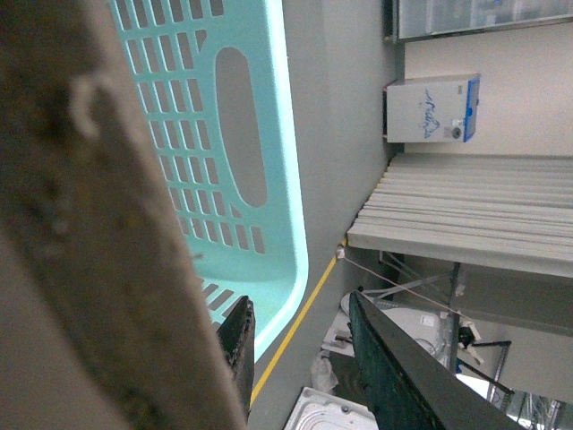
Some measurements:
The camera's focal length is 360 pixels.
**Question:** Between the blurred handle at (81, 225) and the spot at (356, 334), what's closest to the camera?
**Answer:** The blurred handle at (81, 225)

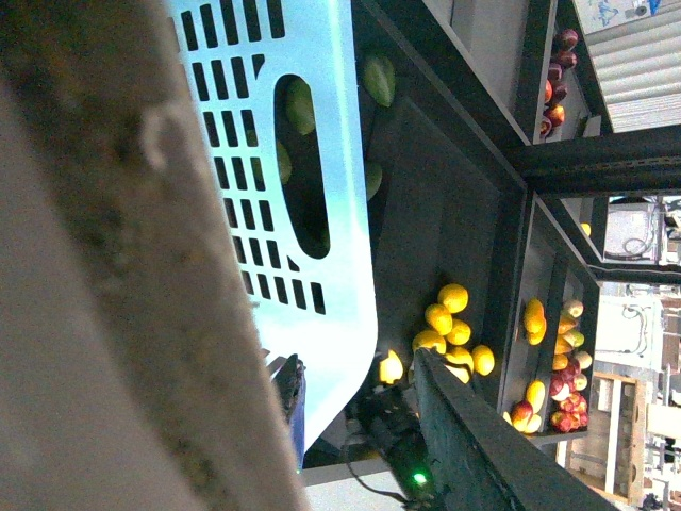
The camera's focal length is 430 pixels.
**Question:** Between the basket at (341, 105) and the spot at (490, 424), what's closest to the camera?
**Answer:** The spot at (490, 424)

